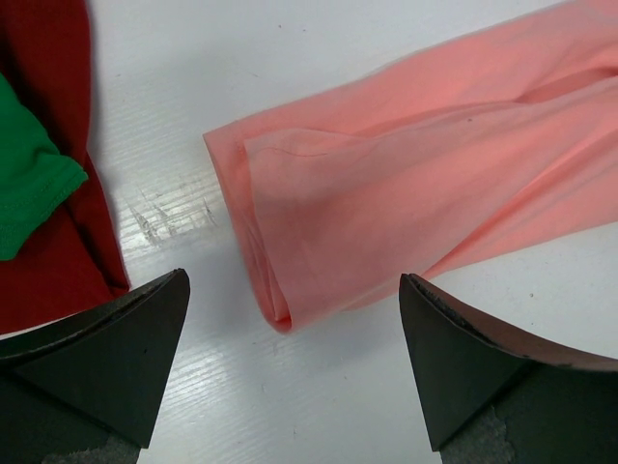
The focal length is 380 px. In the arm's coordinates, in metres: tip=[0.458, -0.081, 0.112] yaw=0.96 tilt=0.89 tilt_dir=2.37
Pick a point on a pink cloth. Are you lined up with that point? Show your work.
Pink cloth: pixel (470, 154)
Spot straight below the gripper: (272, 262)
Offset right in the image ≈ 0.135 m
Offset up in the image ≈ 0.072 m
Image right, in the arm's axes = (cos(yaw), sin(yaw)) = (cos(0.96), sin(0.96)) = (0.574, 0.819)
Image up, in the arm's axes = (-sin(yaw), cos(yaw)) = (-0.819, 0.574)
Move = offset right × image right + offset up × image up = 0.135 × (0.574, 0.819) + 0.072 × (-0.819, 0.574) = (0.019, 0.152) m
Target = tip + move = (0.458, -0.081) + (0.019, 0.152) = (0.477, 0.071) m
Length of the move = √(0.019² + 0.152²) = 0.153 m
Lined up (within 0.02 m)? 0.153 ≥ 0.02, so no
